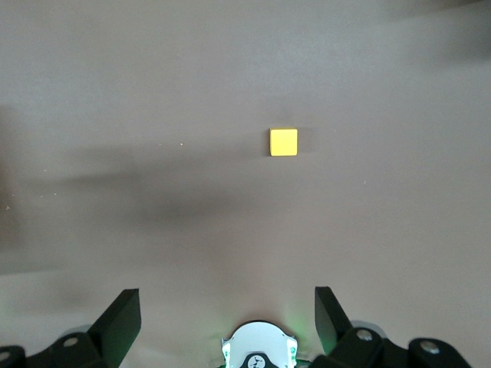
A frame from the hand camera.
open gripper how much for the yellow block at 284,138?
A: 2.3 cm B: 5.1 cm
B: 5.1 cm
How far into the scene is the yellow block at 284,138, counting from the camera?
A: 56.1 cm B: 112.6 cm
A: 56.1 cm
